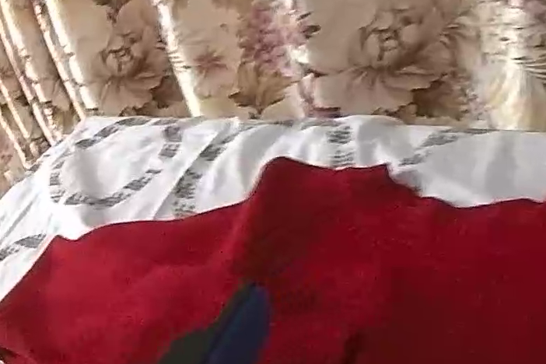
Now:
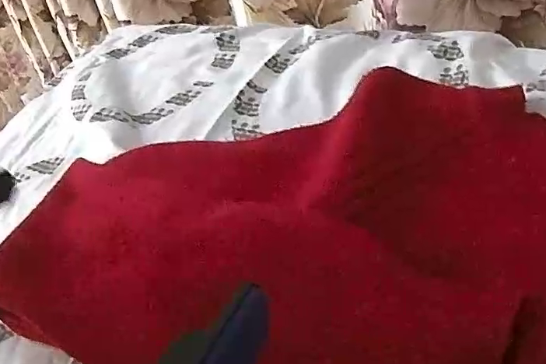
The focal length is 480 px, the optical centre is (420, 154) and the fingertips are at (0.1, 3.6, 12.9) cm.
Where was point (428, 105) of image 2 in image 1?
[309, 187]
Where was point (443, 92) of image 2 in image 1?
[324, 174]
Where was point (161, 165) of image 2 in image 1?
[121, 239]
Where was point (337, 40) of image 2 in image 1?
[256, 130]
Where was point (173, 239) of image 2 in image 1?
[127, 294]
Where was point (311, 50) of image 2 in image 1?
[236, 139]
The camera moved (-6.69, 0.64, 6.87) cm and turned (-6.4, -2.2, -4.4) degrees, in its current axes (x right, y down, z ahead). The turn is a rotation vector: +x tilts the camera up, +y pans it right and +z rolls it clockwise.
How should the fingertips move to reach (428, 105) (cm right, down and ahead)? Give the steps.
Match in image 1: (309, 187)
Lens distortion: small
Corrected for the turn = (309, 187) rotated by (6.4, 2.2, 4.4) degrees = (328, 125)
Shift in x = 328 - 428 = -100 px
Pixels from centre = 328 - 420 = -92 px
Depth = (focal length * move right - pixels from centre * move ahead) / shift = (480 * (-6.69) - (-92) * 6.87) / (-100) = (-3211.2 - (-632.04)) / (-100) = -2579.16 / (-100) = 25.8 cm
Right of the camera = (x - centre x) * depth / focal length = (428 - 420) * 25.8 / 480 = 0.4 cm
Down from the camera = (y - centre y) * depth / focal length = (105 - 154) * 25.8 / 480 = -2.6 cm
Offset = (right, down, depth) - fingertips = (0.4, -2.6, 25.8) - (0.1, 3.6, 12.9) = (0.3, -6.2, 12.9) cm
Would closing now pinch that exact spot? no
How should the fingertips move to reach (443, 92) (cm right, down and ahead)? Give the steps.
Match in image 1: (324, 174)
Lens distortion: small
Corrected for the turn = (324, 174) rotated by (6.4, 2.2, 4.4) degrees = (344, 114)
Shift in x = 344 - 443 = -99 px
Pixels from centre = 344 - 420 = -76 px
Depth = (focal length * move right - pixels from centre * move ahead) / shift = (480 * (-6.69) - (-76) * 6.87) / (-99) = (-3211.2 - (-522.12)) / (-99) = -2689.08 / (-99) = 27.2 cm
Right of the camera = (x - centre x) * depth / focal length = (443 - 420) * 27.2 / 480 = 1.3 cm
Down from the camera = (y - centre y) * depth / focal length = (92 - 154) * 27.2 / 480 = -3.5 cm
Offset = (right, down, depth) - fingertips = (1.3, -3.5, 27.2) - (0.1, 3.6, 12.9) = (1.2, -7.1, 14.3) cm
Would closing now pinch that exact spot? no
